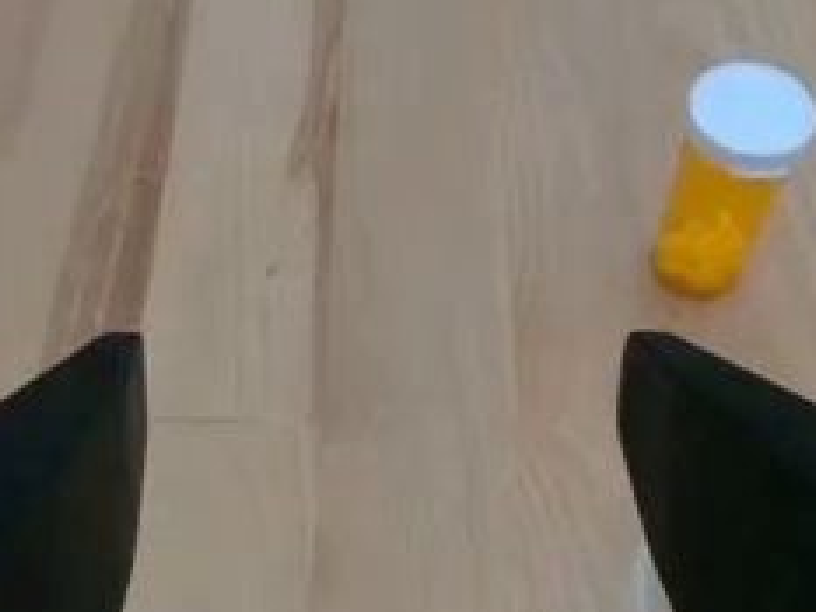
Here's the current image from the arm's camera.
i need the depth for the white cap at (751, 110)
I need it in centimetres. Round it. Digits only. 24
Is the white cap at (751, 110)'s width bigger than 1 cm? Yes.
